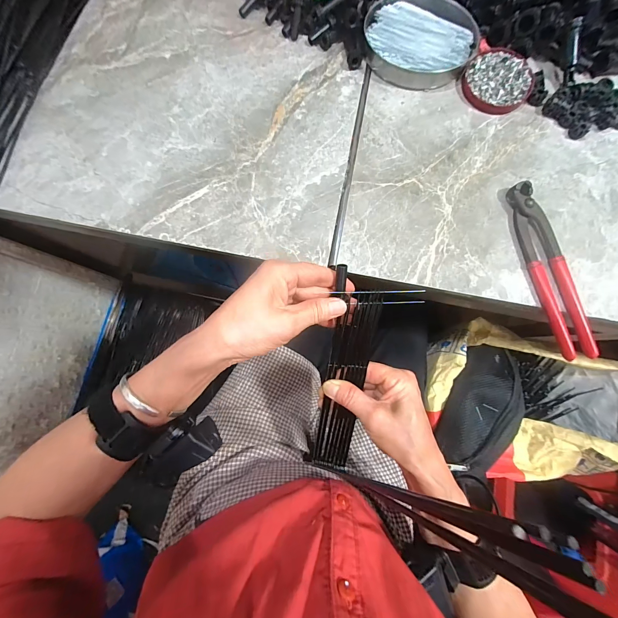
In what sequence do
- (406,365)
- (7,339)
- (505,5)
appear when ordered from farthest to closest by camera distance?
1. (7,339)
2. (406,365)
3. (505,5)

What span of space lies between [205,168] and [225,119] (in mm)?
70

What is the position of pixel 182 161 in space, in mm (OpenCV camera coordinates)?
(-152, -176, 352)

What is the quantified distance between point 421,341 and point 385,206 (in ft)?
1.027

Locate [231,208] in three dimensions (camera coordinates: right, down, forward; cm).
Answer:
(-9.1, -11.7, 34.5)

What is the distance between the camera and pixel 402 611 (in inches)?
8.48

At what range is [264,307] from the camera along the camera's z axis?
23.1 cm

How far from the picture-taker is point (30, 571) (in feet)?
0.637

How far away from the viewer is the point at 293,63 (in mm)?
374

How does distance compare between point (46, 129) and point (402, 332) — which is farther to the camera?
point (402, 332)

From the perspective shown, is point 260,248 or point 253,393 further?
point 253,393

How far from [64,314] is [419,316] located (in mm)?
910

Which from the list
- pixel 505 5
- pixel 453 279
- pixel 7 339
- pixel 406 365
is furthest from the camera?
pixel 7 339

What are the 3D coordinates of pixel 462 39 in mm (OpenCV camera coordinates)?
(187, -329, 359)

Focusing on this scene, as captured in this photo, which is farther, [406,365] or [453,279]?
[406,365]

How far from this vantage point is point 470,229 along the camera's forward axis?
1.121ft

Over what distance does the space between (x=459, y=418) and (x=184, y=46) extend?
0.692 meters

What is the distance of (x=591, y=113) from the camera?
0.345 metres

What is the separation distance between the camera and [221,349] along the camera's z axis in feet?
0.743

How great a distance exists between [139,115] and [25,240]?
21.22 inches

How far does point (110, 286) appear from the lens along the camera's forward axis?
0.936 metres

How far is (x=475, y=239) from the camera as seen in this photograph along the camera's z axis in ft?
1.115

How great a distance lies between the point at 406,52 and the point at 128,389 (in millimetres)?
475
